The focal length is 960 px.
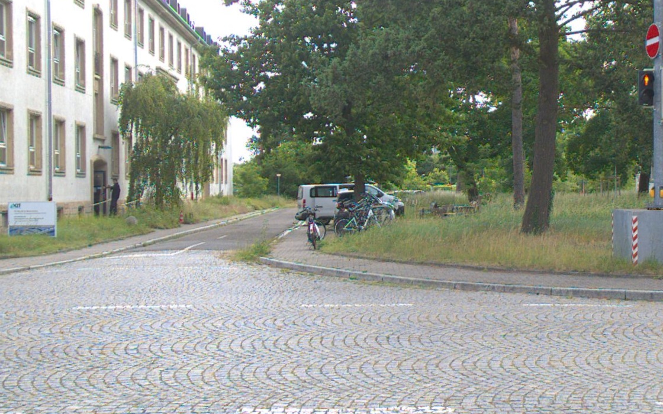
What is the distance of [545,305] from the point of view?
12722mm

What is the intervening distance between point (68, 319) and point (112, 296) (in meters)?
3.01

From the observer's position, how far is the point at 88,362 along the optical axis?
8.84m

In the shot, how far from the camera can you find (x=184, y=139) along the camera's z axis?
152 ft

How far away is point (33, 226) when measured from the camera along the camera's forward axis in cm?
2793

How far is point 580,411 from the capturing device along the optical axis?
6552 mm

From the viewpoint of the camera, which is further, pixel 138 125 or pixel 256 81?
pixel 138 125

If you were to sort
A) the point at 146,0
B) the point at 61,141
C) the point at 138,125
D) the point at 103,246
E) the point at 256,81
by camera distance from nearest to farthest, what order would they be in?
1. the point at 103,246
2. the point at 256,81
3. the point at 61,141
4. the point at 138,125
5. the point at 146,0

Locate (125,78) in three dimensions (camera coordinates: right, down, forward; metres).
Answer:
(-10.51, -6.29, 50.27)

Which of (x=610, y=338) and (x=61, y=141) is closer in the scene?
(x=610, y=338)

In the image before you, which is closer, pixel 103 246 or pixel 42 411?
pixel 42 411

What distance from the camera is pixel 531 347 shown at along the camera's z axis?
9.05 metres

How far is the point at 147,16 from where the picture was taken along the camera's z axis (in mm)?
55573

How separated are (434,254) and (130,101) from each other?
29311 mm

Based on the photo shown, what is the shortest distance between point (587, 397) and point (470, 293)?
7.90 meters

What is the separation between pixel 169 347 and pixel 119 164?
40318 millimetres

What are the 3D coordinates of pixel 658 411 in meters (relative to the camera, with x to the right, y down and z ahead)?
(2.29, 1.37, 6.54)

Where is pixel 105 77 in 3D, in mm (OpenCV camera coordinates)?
(-10595, -5831, 46151)

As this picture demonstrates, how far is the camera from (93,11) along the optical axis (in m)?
44.1

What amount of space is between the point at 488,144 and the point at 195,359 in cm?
4786

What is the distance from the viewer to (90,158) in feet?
143

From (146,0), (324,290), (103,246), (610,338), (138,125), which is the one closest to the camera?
(610,338)

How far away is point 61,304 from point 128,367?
17.9 ft
